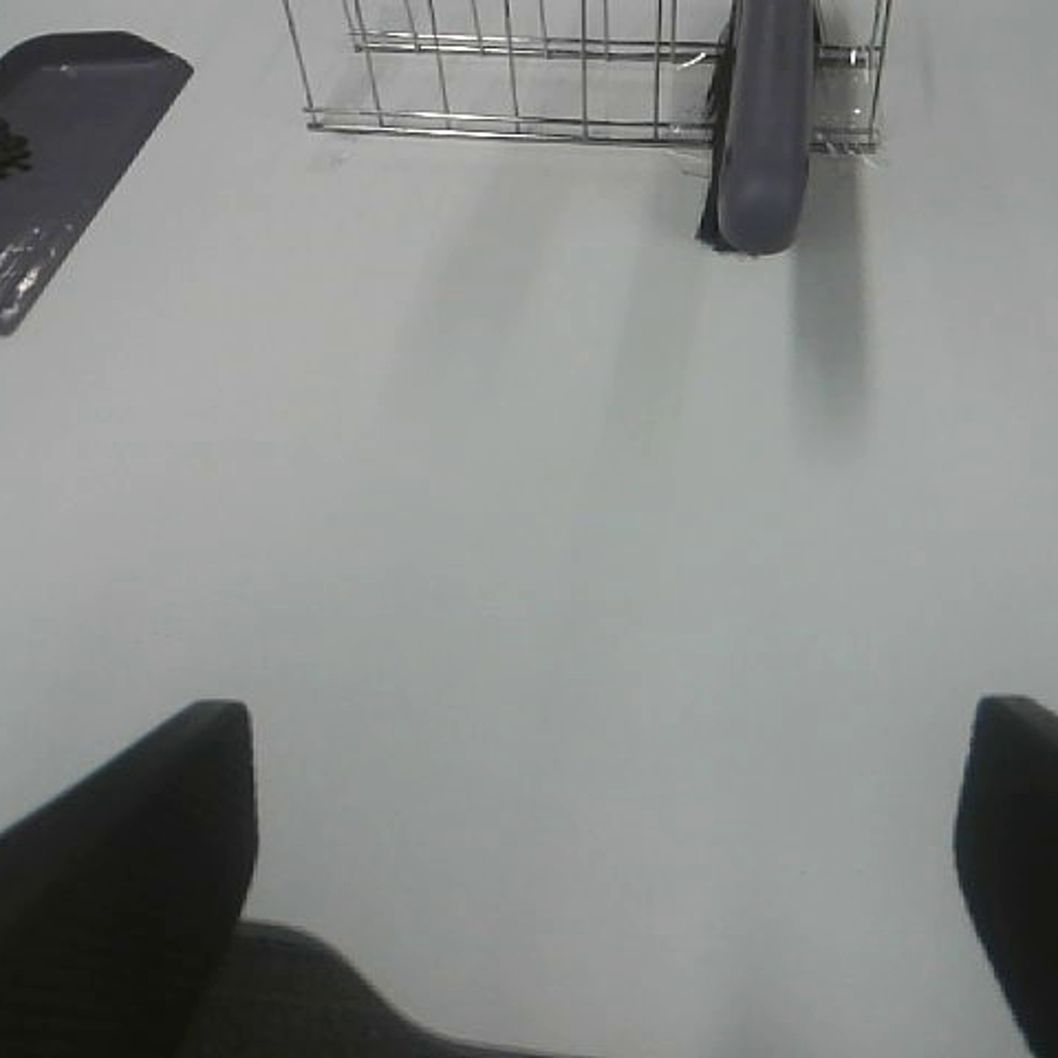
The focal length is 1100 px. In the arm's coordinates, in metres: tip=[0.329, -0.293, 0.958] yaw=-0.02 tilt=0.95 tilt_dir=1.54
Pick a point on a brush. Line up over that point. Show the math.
Brush: at (761, 133)
Going straight down, the gripper lands at: (576, 1056)
Gap right in the picture ≈ 0.056 m
Gap up in the picture ≈ 0.250 m
Picture right, in the arm's axes = (cos(yaw), sin(yaw)) = (cos(-0.02), sin(-0.02)) = (1.000, -0.020)
Picture up, in the arm's axes = (-sin(yaw), cos(yaw)) = (0.020, 1.000)
Move = gap right × picture right + gap up × picture up = 0.056 × (1.000, -0.020) + 0.250 × (0.020, 1.000) = (0.061, 0.249) m
Target = tip + move = (0.329, -0.293) + (0.061, 0.249) = (0.390, -0.044) m
Length of the move = √(0.061² + 0.249²) = 0.256 m
Lined up before moving (within 0.02 m)? 0.256 ≥ 0.02, so no
